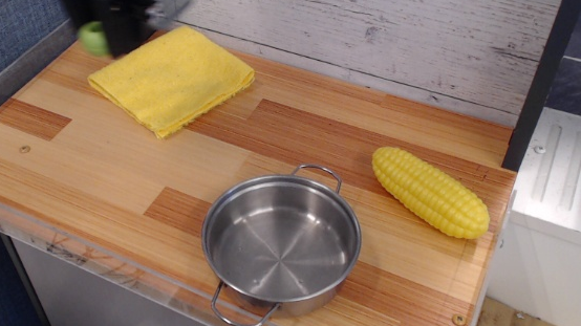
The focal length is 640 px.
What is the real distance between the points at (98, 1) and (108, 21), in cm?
1.4
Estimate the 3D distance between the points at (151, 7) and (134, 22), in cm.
4.1
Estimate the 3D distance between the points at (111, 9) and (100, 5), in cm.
1.0
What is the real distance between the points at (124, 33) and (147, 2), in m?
0.043
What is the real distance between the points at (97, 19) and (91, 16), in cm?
0.6
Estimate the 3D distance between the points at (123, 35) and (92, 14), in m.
0.044
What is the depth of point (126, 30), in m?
0.411
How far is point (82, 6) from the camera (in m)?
0.418
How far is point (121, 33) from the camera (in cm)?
39.7
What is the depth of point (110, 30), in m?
0.399
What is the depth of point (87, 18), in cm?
42.6
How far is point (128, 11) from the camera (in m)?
0.389
